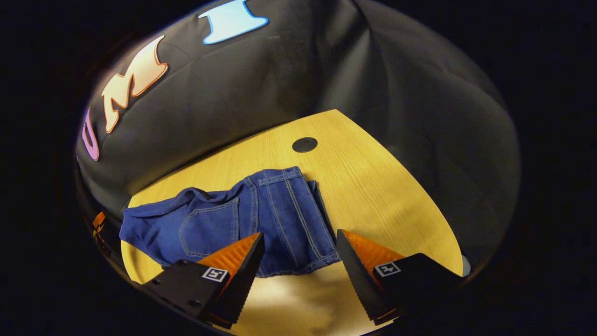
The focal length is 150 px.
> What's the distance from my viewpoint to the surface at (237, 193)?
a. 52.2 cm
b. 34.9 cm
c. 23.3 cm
c. 23.3 cm
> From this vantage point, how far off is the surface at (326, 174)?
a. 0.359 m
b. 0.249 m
b. 0.249 m
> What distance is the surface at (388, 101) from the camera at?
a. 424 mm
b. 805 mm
a. 424 mm
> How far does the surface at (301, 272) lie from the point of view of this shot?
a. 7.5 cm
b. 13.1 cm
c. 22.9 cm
b. 13.1 cm
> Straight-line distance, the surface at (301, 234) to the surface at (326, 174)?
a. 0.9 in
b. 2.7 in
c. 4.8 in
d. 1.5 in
c. 4.8 in
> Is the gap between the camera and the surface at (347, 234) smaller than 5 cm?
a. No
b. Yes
a. No
